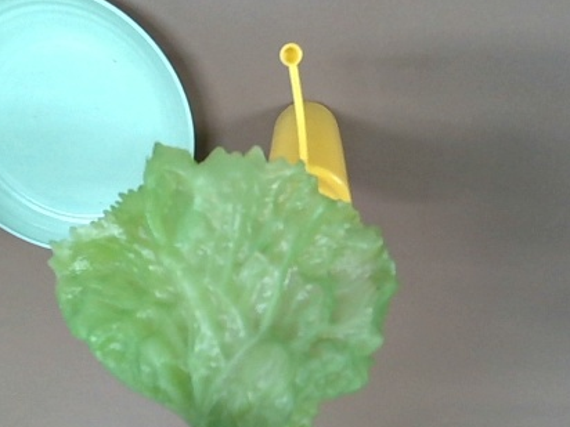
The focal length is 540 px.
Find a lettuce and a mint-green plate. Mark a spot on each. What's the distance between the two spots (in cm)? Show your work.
Lettuce: pixel (230, 290), depth ≈ 13.7 cm
Mint-green plate: pixel (49, 97), depth ≈ 39.3 cm
Difference across the image ≈ 20.0 cm
Depth difference = 39.3 − 13.7 = 25.6 cm
Straight-line distance = √(difference across the image² + depth difference²) = √(20.0² + 25.6²) = 32.5 cm
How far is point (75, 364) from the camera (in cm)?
52.8
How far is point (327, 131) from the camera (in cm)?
33.9
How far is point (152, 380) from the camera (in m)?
0.138
